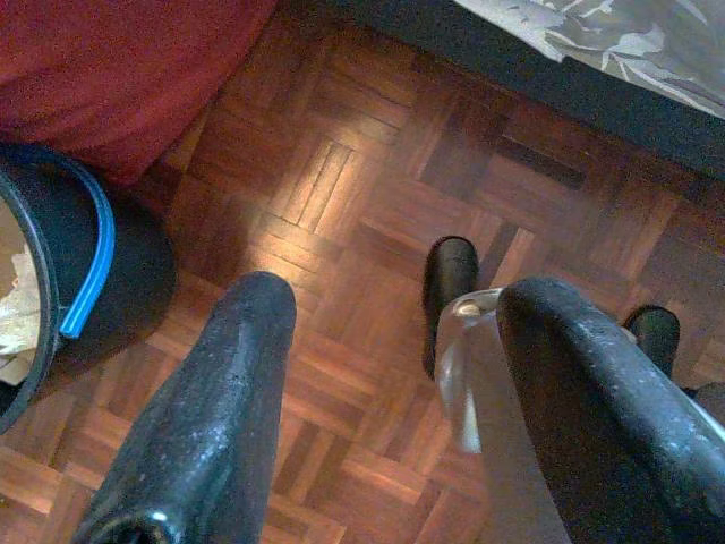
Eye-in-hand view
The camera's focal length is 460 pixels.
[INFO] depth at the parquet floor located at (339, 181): 62.3 cm
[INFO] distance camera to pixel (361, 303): 64.2 cm
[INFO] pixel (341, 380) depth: 65.5 cm
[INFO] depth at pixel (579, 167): 61.1 cm
